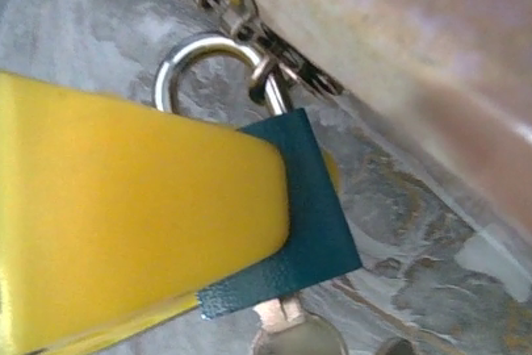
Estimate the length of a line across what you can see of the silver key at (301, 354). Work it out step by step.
True size ≈ 1.4 cm
Edge pixels: (251, 354), (347, 354)
Size in the image = 347 − 251 = 96 px
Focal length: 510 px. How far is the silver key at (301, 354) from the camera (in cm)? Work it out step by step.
Distance = focal length × true size ÷ size in the image = 510 × 1.4 ÷ 96 = 7.4 cm
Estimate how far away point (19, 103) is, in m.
0.061
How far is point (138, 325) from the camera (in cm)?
7.7
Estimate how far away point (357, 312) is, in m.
0.167
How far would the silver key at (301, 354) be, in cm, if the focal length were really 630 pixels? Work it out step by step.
Distance = focal length × true size ÷ size in the image = 630 × 1.4 ÷ 96 = 9.2 cm
